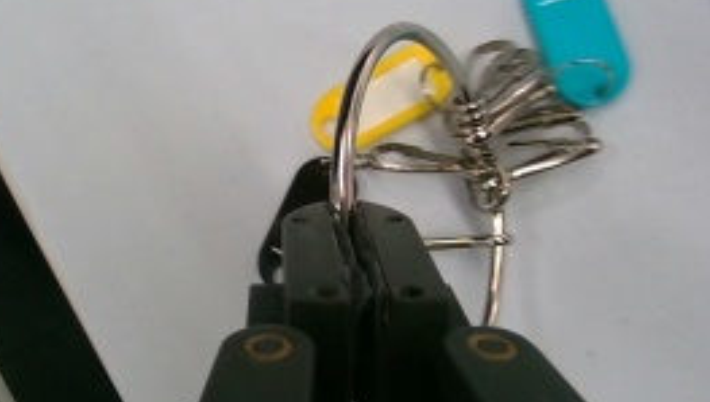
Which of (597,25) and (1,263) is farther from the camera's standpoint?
(1,263)

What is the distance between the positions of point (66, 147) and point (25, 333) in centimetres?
13.7

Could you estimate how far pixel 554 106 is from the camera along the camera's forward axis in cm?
18.6

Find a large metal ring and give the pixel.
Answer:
[387,58]

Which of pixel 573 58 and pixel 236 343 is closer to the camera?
pixel 236 343

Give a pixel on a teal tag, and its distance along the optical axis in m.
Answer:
(573, 9), 0.186 m

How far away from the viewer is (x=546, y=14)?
0.188m

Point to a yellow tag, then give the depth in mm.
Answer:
(384, 103), 196 mm

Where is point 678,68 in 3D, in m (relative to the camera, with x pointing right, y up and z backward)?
(0.096, 0.039, -0.186)

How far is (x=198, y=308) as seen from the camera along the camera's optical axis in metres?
0.201

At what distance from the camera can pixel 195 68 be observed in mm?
207

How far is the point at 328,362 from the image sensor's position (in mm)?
80

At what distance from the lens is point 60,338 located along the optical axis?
0.289 meters

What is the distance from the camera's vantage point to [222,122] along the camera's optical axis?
0.204 m

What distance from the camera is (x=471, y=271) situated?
189 millimetres

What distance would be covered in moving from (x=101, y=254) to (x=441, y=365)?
0.556ft

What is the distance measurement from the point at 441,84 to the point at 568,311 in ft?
0.263

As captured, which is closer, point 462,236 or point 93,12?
point 462,236

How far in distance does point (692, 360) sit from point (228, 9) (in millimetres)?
185

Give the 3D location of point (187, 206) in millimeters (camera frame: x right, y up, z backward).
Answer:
(-60, -2, -204)

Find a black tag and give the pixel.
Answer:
(271, 244)
